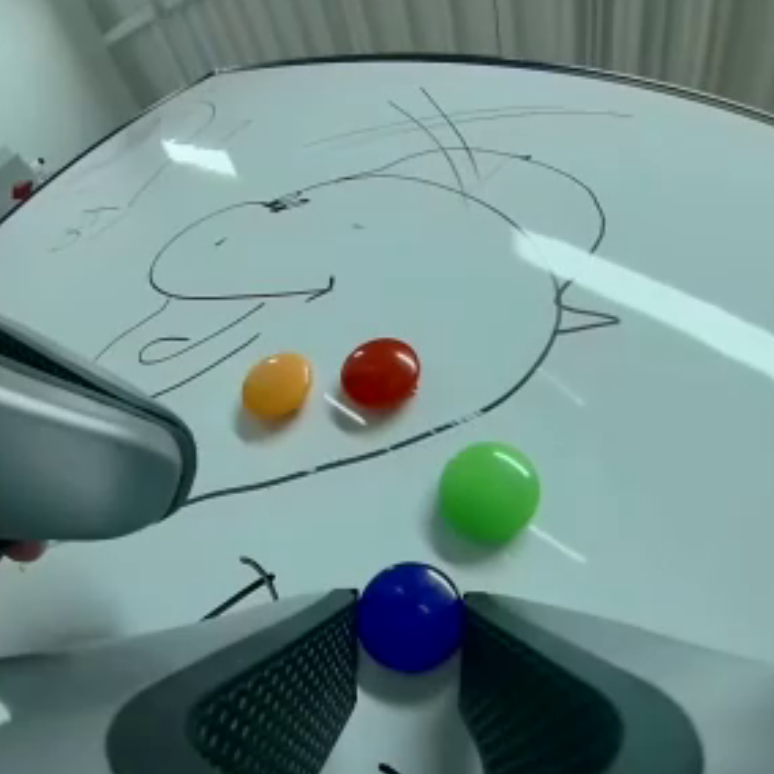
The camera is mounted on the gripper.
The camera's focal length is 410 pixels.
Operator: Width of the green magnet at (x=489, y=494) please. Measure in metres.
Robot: 0.030
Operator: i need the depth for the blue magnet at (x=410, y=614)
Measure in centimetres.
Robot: 10.3
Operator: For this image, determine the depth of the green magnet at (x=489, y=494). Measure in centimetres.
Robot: 11.3
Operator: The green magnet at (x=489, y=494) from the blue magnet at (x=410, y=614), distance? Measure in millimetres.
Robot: 39
